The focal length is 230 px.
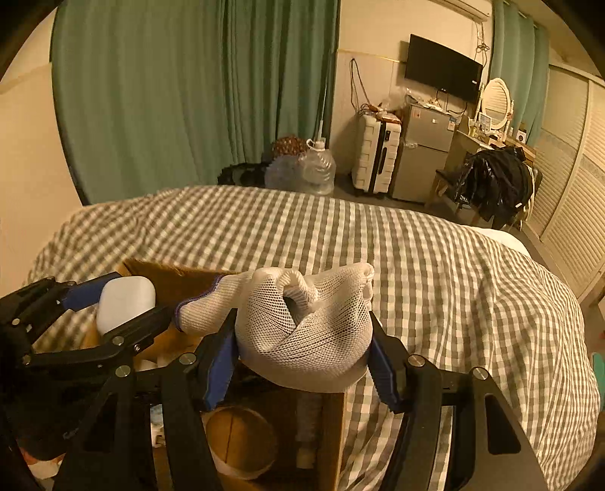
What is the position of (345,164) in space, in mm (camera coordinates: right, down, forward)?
(396, -839, 2061)

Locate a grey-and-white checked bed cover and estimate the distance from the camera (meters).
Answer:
(435, 264), 0.289 meters

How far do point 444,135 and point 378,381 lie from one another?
1.92m

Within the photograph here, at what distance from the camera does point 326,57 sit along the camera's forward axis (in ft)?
4.77

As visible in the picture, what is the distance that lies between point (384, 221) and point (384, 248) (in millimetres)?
66

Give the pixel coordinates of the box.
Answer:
[333, 434]

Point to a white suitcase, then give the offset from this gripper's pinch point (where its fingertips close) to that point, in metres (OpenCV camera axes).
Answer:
(374, 157), offset (0.528, -0.747, 1.425)

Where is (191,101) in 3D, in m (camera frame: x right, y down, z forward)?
(-0.743, -1.014, 1.173)

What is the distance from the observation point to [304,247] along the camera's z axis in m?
0.33

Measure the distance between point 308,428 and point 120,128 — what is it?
120.6 centimetres

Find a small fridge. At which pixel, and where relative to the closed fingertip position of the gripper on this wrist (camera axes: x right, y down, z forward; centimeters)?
(425,155), offset (94.5, -79.5, 137.0)

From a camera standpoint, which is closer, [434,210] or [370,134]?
[370,134]

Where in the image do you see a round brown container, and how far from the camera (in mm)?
(240, 442), 176 mm

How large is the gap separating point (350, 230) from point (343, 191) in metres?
1.57

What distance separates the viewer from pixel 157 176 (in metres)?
1.05

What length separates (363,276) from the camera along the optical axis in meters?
0.10

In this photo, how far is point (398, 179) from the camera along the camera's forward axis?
1.67 meters

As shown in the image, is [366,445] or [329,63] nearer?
[366,445]

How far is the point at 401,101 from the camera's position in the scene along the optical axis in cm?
155.0

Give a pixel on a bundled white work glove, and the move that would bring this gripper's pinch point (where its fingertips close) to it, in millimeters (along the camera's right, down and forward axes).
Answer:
(303, 321), offset (-1, -8, -33)

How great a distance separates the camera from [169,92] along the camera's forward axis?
0.92m

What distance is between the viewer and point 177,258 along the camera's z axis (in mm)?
306

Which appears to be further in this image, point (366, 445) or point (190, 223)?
point (190, 223)
